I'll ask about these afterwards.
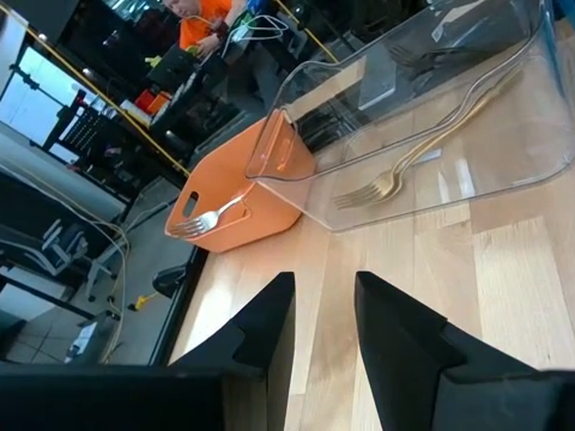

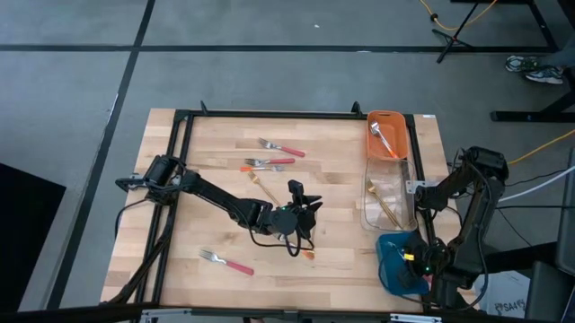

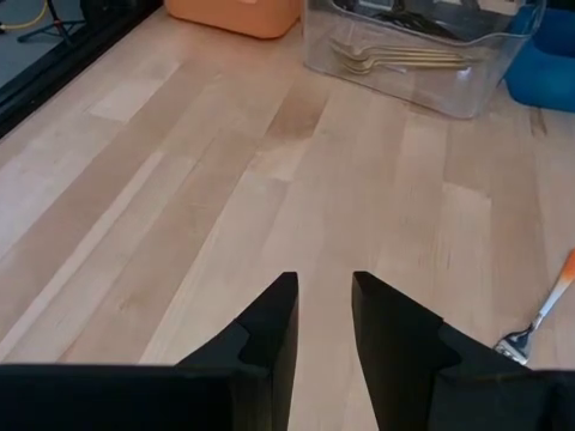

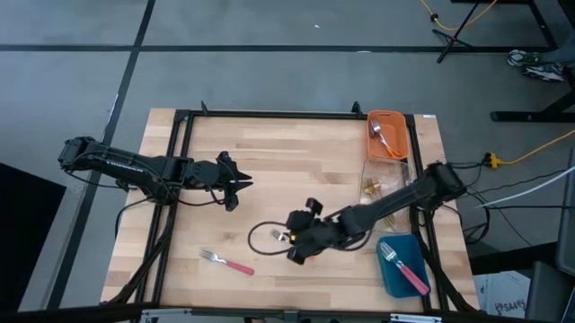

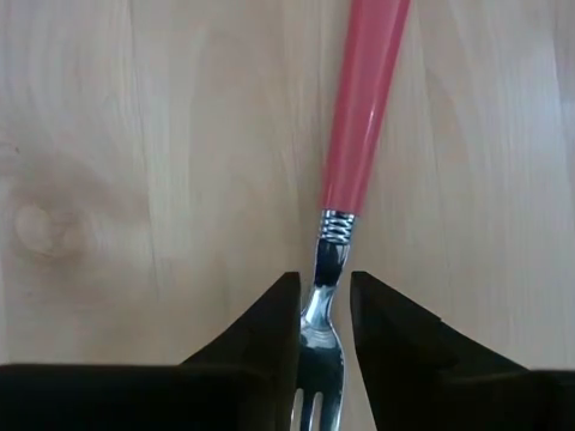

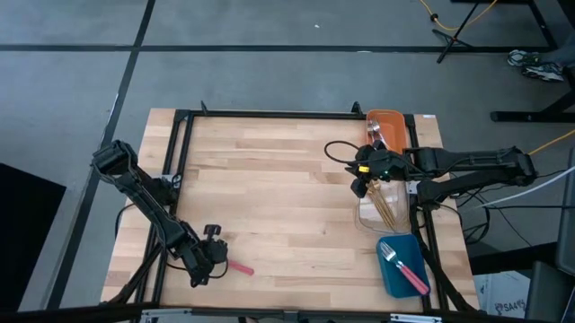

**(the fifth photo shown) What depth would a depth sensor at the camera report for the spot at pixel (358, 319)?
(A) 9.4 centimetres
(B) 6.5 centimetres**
A

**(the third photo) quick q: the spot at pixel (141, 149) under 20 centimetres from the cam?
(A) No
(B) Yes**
A

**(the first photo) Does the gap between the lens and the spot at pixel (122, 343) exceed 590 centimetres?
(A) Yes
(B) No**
B

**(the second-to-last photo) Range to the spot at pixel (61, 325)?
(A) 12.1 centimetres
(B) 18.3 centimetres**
A

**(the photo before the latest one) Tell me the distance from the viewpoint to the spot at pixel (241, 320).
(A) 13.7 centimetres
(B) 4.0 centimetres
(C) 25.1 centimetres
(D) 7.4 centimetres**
D

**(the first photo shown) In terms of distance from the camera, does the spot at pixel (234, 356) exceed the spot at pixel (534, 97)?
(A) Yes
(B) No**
B

